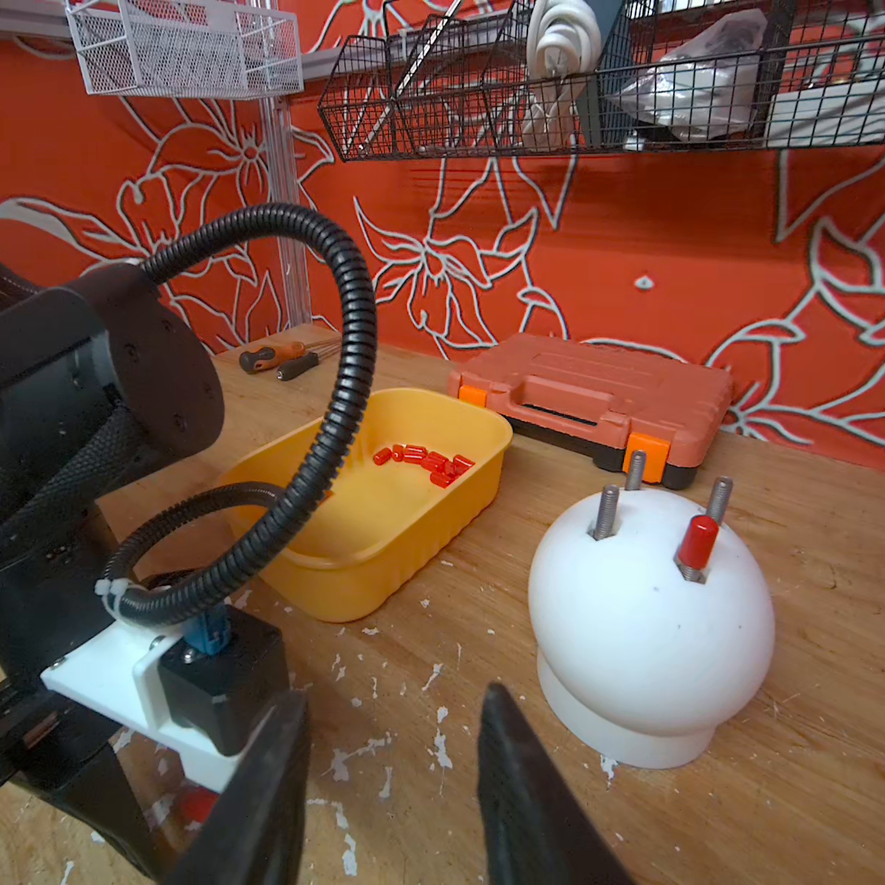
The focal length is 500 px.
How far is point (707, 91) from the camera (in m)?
0.375
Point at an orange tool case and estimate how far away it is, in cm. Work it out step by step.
Location: (605, 400)
Opposite edges: (450, 374), (715, 433)
Span in the image = sqrt((715 - 450)^2 + (433 - 374)^2) = 271 px
Actual span: about 26.7 cm
Distance from the camera = focal length * actual span / span in the image = 500 * 26.7 / 271 = 49.3 cm
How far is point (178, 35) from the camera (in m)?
0.616
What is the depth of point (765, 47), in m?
0.373
